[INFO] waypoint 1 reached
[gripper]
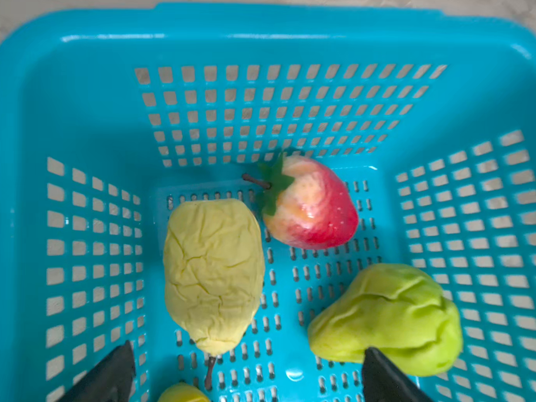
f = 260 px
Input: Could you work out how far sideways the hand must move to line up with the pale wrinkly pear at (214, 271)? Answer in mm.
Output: Left: 16 mm.
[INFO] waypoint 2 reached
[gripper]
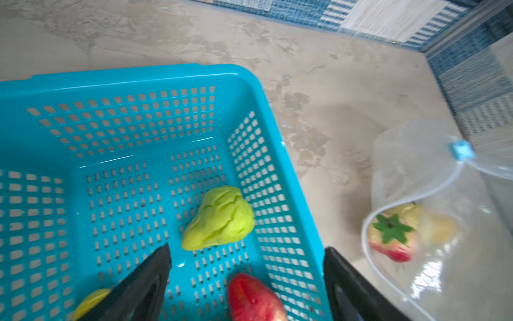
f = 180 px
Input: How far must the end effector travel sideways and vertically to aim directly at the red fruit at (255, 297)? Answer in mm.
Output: Right: 11 mm, then down: 133 mm.
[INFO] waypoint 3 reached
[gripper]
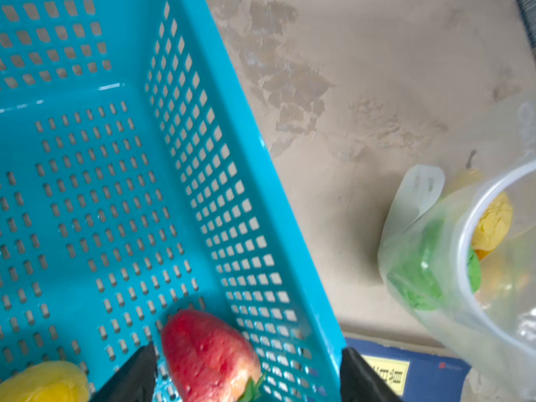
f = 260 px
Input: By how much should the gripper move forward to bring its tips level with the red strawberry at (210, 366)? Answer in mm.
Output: 50 mm.
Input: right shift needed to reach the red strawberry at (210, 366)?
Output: No.
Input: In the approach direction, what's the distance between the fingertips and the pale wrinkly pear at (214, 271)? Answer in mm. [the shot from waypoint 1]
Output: 49 mm.
